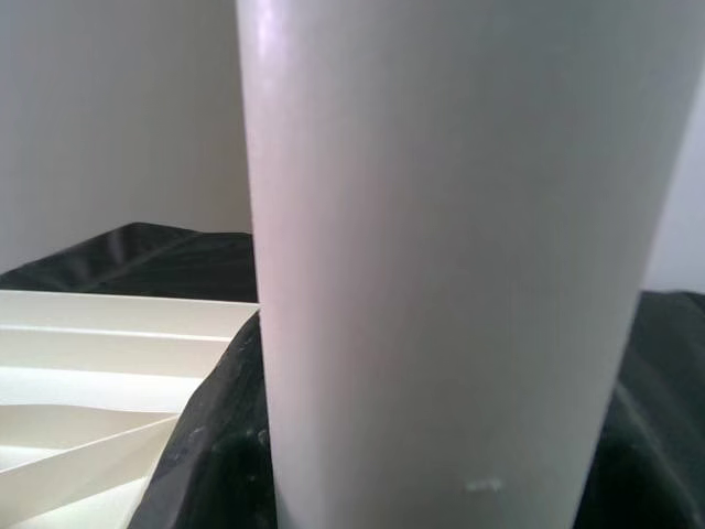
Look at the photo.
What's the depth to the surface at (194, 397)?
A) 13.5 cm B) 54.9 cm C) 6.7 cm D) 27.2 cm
C)

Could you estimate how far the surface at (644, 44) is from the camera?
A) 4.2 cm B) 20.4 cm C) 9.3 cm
A)

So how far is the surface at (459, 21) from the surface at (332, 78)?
1.3 cm

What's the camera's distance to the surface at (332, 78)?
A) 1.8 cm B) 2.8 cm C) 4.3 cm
C)

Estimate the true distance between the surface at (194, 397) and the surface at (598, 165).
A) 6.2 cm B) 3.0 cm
A)

